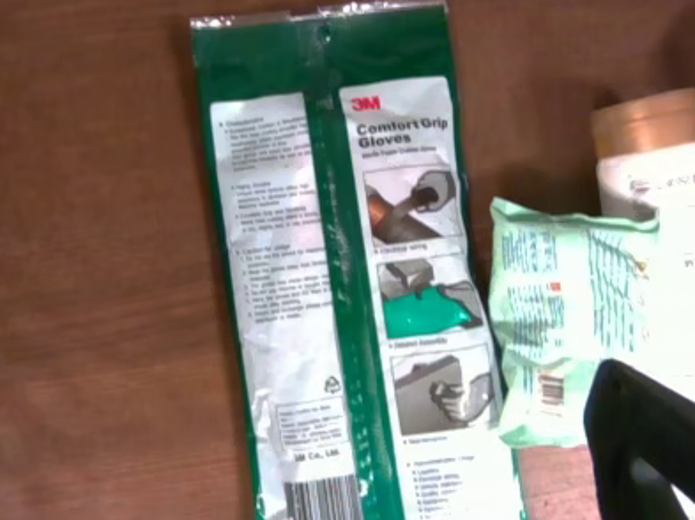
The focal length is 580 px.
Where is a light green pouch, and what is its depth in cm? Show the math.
Pixel: (572, 259)
Edges: (547, 445), (575, 215)
Size in the image = √((575 − 547)² + (445 − 215)²) = 232 px
Physical size ≈ 11.4 cm
Depth = focal length × physical size / size in the image = 580 × 11.4 / 232 = 28.5 cm
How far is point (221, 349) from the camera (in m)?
0.303
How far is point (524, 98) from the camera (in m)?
0.322
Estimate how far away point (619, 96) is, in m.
0.323
